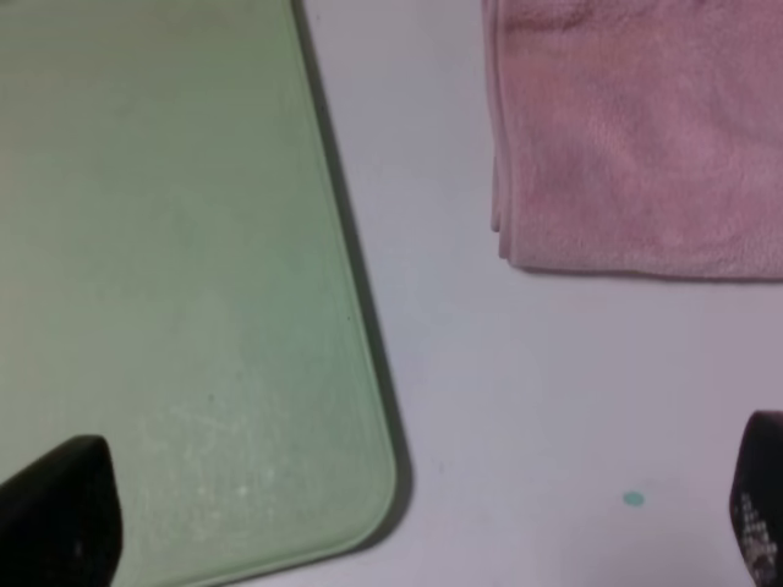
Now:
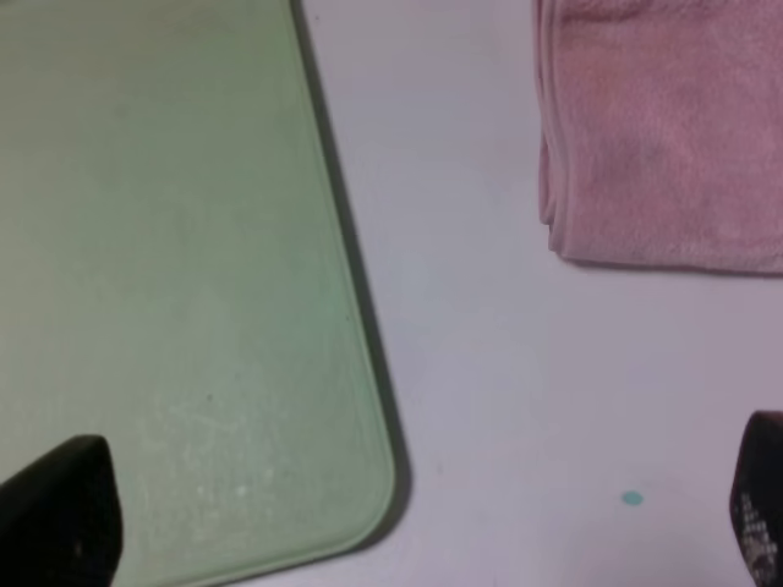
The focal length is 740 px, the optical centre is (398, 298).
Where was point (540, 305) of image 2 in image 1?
[490, 314]
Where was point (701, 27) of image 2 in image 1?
[645, 34]
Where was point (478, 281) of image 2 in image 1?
[430, 292]
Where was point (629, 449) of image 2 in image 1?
[579, 457]
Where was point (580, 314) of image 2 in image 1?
[530, 323]
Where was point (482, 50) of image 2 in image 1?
[433, 60]
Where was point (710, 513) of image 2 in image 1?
on the gripper
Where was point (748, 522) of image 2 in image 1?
on the gripper
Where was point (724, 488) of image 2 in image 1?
on the gripper
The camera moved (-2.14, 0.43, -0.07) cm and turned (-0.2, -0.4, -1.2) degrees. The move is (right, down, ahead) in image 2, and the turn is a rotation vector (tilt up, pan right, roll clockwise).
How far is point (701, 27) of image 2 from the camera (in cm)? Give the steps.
Same point in image 1: (645, 34)
Lens distortion: small
Without the rotation = (645, 34) rotated by (0.2, 0.4, 1.2) degrees = (657, 36)
Parallax in x = 657 - 701 = -44 px
Pixels from centre = 657 - 398 = 259 px
Depth = (focal length * move right - pixels from centre * move ahead) / parallax = (740 * (-2.14) - 259 * (-0.07)) / (-44) = (-1583.6 - (-18.13)) / (-44) = -1565.47 / (-44) = 35.6 cm
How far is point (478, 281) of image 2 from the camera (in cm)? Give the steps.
Same point in image 1: (430, 292)
Lens distortion: small
Without the rotation = (430, 292) rotated by (0.2, 0.4, 1.2) degrees = (435, 290)
Parallax in x = 435 - 478 = -43 px
Pixels from centre = 435 - 398 = 37 px
Depth = (focal length * move right - pixels from centre * move ahead) / parallax = (740 * (-2.14) - 37 * (-0.07)) / (-43) = (-1583.6 - (-2.59)) / (-43) = -1581.01 / (-43) = 36.8 cm
